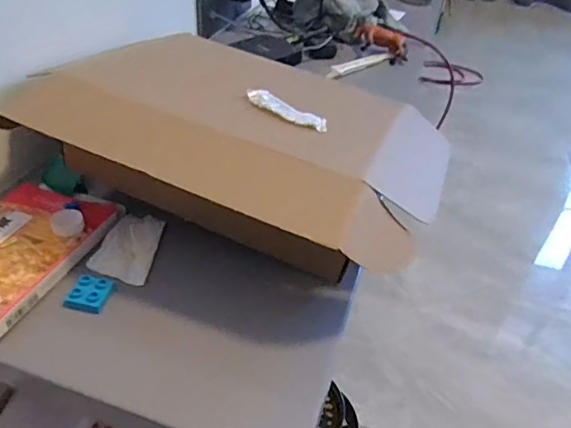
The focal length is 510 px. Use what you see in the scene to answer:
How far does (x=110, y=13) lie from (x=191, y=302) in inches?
32.18

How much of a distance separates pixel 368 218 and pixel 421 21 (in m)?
1.04

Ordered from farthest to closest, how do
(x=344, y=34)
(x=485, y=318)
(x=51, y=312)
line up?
(x=344, y=34), (x=485, y=318), (x=51, y=312)

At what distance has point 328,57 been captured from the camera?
94.9cm

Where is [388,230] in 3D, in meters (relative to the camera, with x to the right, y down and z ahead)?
(0.088, 0.014, 0.439)

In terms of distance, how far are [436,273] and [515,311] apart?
0.498 ft

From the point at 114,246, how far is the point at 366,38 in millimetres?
675

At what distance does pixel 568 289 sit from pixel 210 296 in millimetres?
751

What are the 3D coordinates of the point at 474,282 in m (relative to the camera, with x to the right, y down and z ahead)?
(0.349, 0.128, 0.958)

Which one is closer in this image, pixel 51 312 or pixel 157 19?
pixel 51 312

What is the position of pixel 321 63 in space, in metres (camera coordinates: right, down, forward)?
(0.067, -0.279, 0.953)

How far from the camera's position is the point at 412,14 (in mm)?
1315

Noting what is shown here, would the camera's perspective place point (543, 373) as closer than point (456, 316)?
Yes

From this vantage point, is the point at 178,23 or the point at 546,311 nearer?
the point at 546,311

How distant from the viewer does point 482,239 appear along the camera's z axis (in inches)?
41.33

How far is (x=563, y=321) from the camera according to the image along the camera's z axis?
89.5 centimetres

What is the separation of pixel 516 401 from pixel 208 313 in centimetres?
53.8

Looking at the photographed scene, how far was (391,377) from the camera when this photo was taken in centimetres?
80.0

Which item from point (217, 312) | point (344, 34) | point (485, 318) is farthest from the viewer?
point (344, 34)

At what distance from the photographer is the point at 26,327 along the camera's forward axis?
42.6 centimetres

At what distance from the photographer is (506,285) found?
944 millimetres

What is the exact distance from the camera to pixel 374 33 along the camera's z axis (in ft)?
3.17

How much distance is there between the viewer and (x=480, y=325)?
886mm
